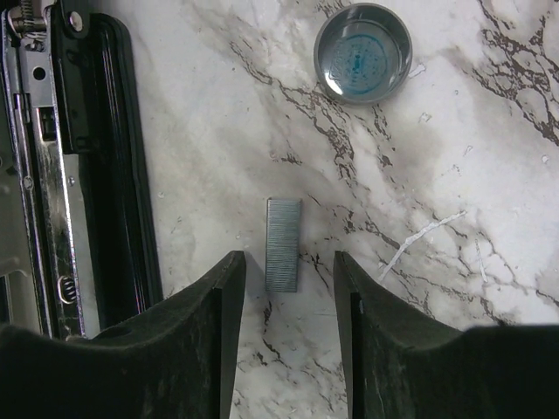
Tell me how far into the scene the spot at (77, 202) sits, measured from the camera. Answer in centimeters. 13.1
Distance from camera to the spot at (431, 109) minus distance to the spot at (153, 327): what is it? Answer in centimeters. 6.0
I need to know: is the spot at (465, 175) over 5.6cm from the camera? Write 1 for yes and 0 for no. 1
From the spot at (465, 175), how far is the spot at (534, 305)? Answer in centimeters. 6.1
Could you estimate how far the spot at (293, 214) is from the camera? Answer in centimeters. 15.0
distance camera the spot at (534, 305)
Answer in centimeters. 14.5
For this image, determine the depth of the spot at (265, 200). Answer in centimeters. 15.1
